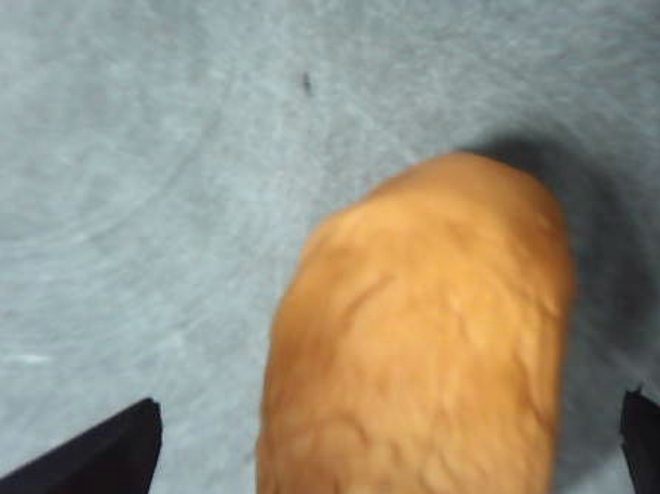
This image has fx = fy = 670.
Query: please estimate depth for the point at column 329, row 18
Measure in metres.
Result: 0.14
Query: What depth does the camera see the point at column 265, row 122 at (metres)?
Result: 0.15
Query: What's farther from the viewpoint: the point at column 332, row 422 or the point at column 184, row 124?
Result: point at column 184, row 124
Query: Guess how far the point at column 344, row 129 is from the lens. Measure in metres.
Result: 0.15
